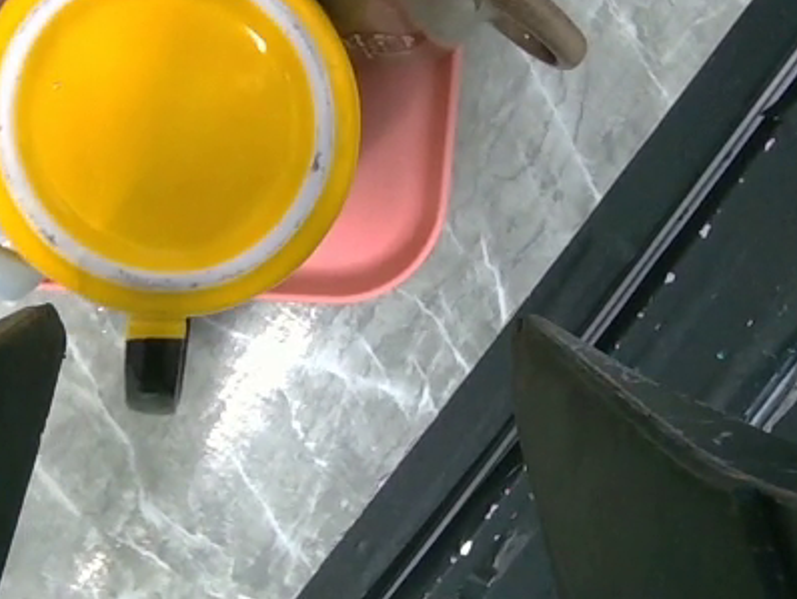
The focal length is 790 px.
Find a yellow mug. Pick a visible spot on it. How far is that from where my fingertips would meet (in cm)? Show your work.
Where the fingertips would meet: at (280, 328), depth ≈ 14.9 cm
Yellow mug: at (165, 95), depth ≈ 16.1 cm
Forward = object depth - fingertip depth = 16.1 - 14.9 = 1.2 cm
Right of the fingertips ≈ -2.4 cm
Down from the fingertips ≈ -4.6 cm
Total distance = √(forward² + right² + down²) = √(1.2² + (-2.4)² + (-4.6)²) = 5.3 cm
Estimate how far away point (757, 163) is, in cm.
27.6
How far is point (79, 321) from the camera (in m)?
0.255
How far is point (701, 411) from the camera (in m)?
0.097
